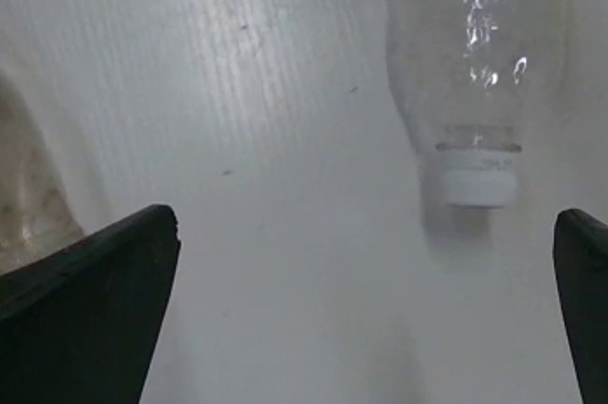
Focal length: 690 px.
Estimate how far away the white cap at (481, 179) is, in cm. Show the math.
True size ≈ 3.2 cm
Edges: (439, 179), (516, 179)
Size in pixels = 516 - 439 = 77 px
Depth = focal length × true size / size in pixels = 690 × 3.2 / 77 = 28.7 cm
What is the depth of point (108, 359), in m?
0.11
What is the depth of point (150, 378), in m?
0.25
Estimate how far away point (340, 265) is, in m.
0.28
